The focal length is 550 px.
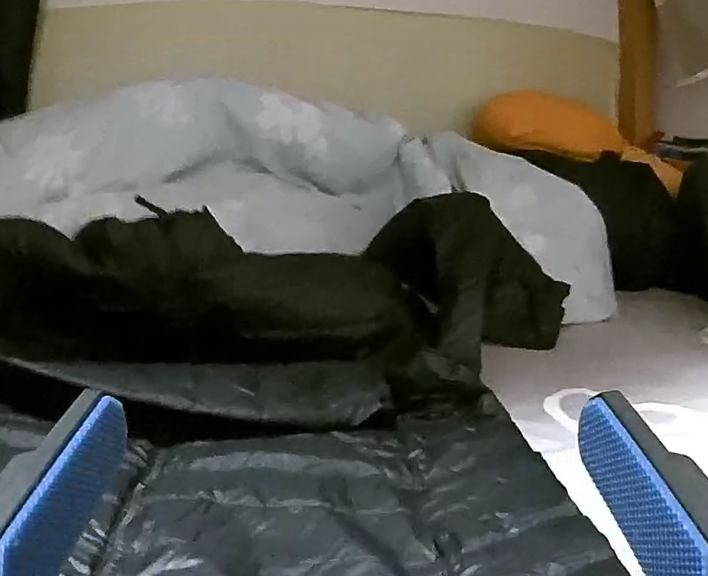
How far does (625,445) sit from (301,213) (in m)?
0.57

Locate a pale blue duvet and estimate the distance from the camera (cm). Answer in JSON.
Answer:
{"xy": [177, 153], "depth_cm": 69.2}

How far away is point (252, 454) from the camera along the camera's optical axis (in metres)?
0.35

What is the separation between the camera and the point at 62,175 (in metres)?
0.64

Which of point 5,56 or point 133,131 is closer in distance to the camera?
point 133,131

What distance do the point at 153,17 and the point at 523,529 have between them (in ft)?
3.76

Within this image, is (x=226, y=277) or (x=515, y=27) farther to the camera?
(x=515, y=27)

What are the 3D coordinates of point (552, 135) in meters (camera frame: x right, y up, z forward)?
(0.405, 0.302, 1.021)

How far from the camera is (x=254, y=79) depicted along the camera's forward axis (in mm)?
1080

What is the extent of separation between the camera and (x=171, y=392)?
37.1 centimetres

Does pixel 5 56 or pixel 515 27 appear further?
pixel 515 27

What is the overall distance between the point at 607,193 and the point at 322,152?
51.4 cm

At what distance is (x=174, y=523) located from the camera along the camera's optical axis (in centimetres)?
26.7

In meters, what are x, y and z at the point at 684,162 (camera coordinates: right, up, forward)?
(0.738, 0.263, 1.029)

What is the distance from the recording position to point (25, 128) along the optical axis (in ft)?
2.33

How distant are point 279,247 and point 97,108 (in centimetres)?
37.3

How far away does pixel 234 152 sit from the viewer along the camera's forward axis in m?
0.74

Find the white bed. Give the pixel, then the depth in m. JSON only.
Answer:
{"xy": [648, 348], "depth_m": 0.604}

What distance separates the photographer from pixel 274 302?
494 mm
